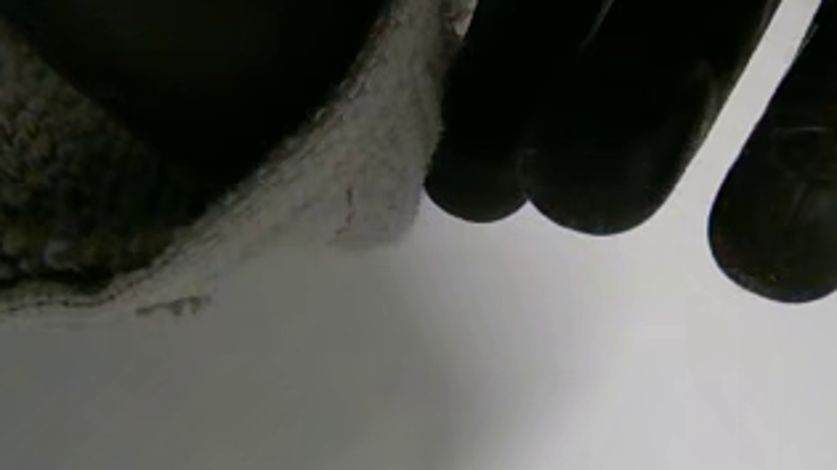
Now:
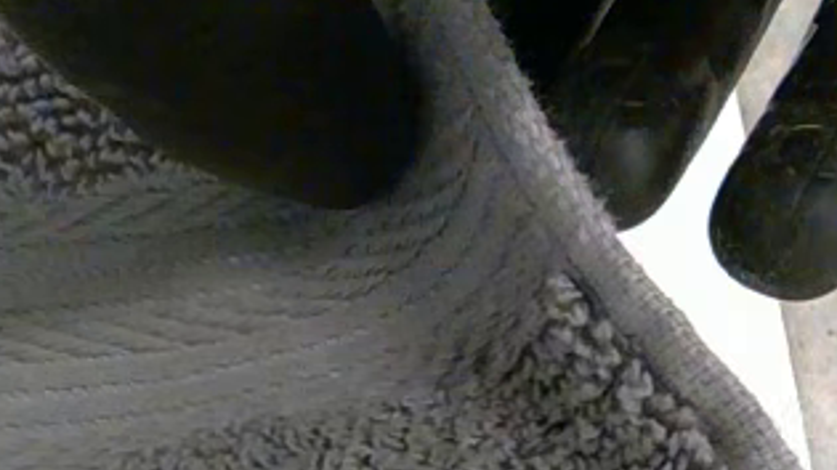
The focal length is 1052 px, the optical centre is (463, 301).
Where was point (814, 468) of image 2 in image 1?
out of view
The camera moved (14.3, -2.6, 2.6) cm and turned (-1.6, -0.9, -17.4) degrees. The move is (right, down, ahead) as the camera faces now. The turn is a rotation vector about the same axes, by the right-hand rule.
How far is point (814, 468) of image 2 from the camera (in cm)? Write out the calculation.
Match in image 1: out of view, so can't triangulate
Depth by eye: about 56.8 cm
